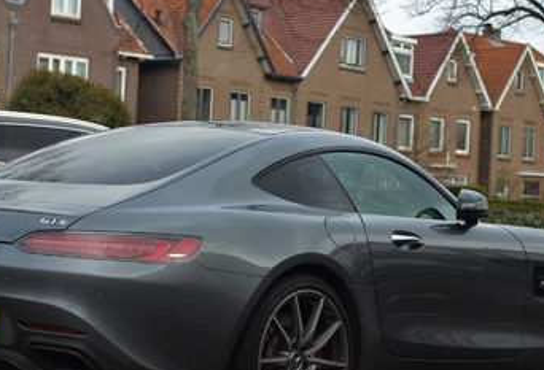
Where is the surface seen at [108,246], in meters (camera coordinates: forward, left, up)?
(5.04, 0.65, -0.25)

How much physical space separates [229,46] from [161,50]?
287 cm

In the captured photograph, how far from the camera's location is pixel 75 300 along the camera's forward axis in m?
4.95

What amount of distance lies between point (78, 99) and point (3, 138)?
83.6 ft

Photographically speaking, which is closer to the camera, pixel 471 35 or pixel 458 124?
pixel 471 35

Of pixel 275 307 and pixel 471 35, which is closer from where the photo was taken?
pixel 275 307

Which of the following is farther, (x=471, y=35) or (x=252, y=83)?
(x=252, y=83)

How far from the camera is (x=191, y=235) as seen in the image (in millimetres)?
5180

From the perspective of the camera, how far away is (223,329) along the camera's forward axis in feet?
17.0

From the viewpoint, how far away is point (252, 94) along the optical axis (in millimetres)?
49507

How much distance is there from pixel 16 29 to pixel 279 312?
36.8 meters

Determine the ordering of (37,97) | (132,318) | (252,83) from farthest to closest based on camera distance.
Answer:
(252,83)
(37,97)
(132,318)

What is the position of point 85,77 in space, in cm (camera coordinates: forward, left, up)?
(4292, 630, 365)

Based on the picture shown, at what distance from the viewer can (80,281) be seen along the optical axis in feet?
16.3

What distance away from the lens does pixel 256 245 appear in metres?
5.36

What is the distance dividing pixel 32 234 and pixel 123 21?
42168mm

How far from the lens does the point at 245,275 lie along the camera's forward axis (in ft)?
17.3

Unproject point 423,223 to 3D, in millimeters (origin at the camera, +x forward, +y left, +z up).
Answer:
(6349, -752, -190)

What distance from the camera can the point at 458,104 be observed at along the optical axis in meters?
60.9

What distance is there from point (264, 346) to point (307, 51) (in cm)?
4709

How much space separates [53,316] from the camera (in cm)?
496

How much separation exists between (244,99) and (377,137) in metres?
8.60

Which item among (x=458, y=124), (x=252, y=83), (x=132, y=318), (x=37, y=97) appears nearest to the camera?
(x=132, y=318)
